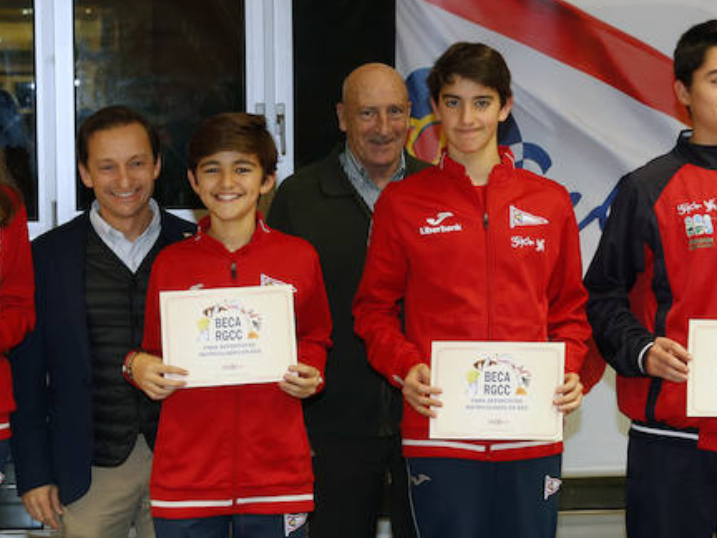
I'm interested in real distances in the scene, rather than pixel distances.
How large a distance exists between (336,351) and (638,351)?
0.84m

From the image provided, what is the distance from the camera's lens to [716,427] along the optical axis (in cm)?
323

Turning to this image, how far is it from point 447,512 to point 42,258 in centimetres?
113

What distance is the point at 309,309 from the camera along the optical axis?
325 centimetres

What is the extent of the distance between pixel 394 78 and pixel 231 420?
43.8 inches

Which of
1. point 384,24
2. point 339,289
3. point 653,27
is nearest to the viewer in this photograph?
point 339,289

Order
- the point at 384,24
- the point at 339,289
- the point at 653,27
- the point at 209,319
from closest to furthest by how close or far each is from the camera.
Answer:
the point at 209,319 < the point at 339,289 < the point at 653,27 < the point at 384,24

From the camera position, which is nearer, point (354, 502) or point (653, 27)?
point (354, 502)

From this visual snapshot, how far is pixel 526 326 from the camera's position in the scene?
320 cm

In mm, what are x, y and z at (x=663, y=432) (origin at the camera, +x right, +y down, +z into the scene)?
(706, 380, 3263)

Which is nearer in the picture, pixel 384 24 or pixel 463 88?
pixel 463 88

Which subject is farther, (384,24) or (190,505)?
(384,24)

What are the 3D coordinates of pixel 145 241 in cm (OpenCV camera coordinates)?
(-52, -7, 340)

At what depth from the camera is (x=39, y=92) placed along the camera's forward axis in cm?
601

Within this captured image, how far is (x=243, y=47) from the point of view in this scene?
6.11 m

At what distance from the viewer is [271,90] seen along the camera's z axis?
6098 mm

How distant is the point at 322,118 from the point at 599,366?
2.94 metres

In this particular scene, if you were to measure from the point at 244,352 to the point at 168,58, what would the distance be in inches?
130

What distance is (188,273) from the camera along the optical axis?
125 inches

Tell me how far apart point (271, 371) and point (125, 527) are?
636 mm

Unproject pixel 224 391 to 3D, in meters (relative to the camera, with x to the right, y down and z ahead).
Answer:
(-0.30, 0.28, 3.16)

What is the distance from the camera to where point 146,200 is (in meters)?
3.41

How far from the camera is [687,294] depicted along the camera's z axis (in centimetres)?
324
